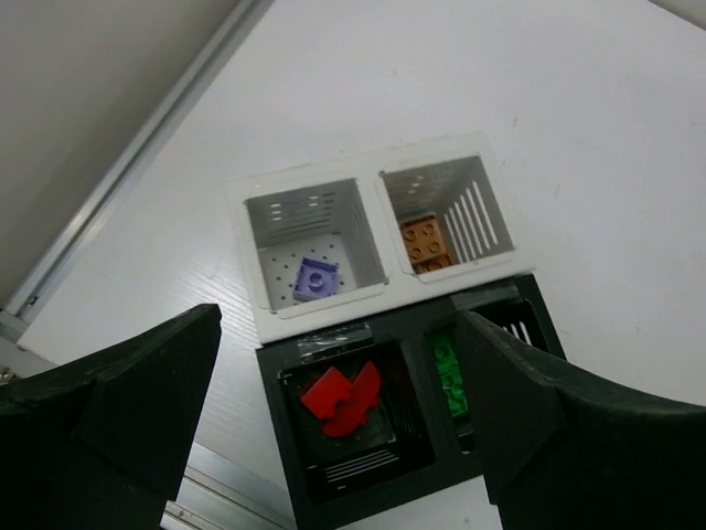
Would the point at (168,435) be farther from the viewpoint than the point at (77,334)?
no

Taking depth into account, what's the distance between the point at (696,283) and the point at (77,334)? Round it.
about 60 cm

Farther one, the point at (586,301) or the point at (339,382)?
the point at (586,301)

